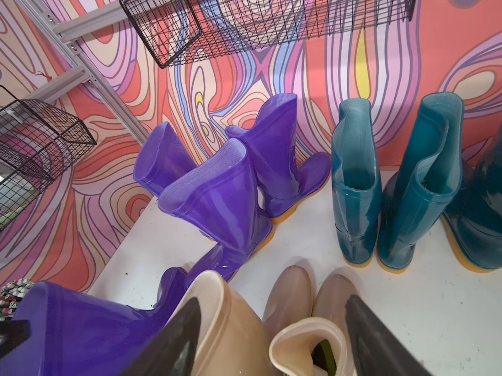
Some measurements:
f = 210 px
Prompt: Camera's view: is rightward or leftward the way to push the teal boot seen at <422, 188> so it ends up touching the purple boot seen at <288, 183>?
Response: leftward

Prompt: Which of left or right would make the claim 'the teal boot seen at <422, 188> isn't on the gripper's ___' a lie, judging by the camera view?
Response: right

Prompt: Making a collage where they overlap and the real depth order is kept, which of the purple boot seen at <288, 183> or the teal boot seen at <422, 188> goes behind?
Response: the purple boot

